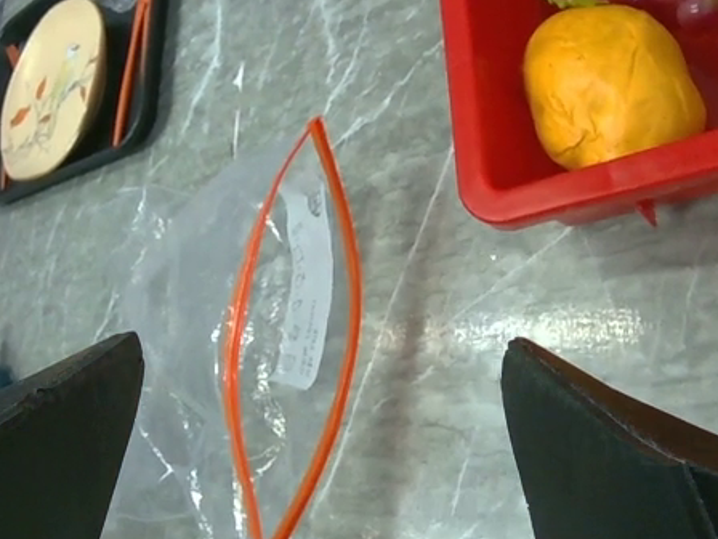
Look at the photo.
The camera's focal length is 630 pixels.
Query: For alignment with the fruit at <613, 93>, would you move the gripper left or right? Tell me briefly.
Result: The fruit at <613, 93>? right.
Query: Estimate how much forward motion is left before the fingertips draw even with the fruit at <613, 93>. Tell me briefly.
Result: 129 mm in the pointing direction.
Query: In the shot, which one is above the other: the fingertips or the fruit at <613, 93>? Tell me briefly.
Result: In the shot, the fruit at <613, 93> is above the fingertips.
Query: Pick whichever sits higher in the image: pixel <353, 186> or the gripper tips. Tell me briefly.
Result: Pixel <353, 186> is higher in the image.
